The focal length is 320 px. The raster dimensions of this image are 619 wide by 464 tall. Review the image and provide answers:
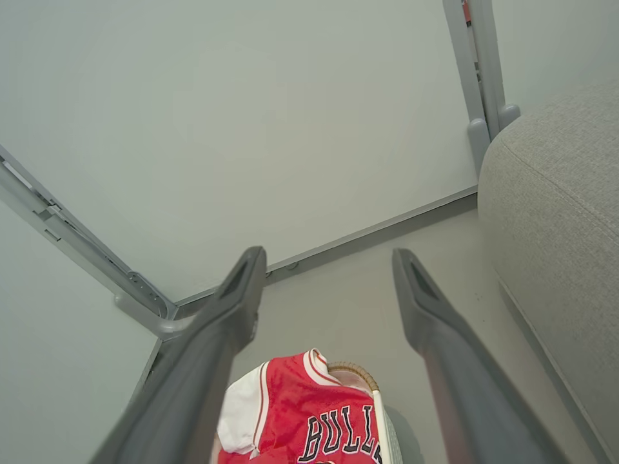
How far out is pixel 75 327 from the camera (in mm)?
693

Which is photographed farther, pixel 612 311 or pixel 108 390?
pixel 108 390

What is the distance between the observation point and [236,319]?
0.085 m

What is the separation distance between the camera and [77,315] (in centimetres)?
70.6

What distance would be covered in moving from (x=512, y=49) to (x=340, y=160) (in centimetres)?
39.5

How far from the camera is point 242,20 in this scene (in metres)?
0.572

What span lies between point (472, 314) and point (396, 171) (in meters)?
0.344

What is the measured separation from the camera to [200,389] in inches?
2.61

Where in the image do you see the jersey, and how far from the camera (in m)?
(304, 419), 0.473 m

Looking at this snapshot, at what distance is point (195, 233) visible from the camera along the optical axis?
0.847 m

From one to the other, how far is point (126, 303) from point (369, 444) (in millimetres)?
694

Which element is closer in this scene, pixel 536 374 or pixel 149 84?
pixel 536 374

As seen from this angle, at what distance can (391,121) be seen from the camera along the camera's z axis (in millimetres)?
668

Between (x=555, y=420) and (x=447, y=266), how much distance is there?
340 millimetres

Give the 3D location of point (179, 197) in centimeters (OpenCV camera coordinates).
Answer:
(-31.9, -8.5, 78.5)

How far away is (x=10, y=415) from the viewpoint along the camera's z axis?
53.7cm

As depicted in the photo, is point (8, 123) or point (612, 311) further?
point (8, 123)

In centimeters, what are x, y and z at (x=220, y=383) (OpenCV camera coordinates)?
(-2.1, 3.5, 7.4)
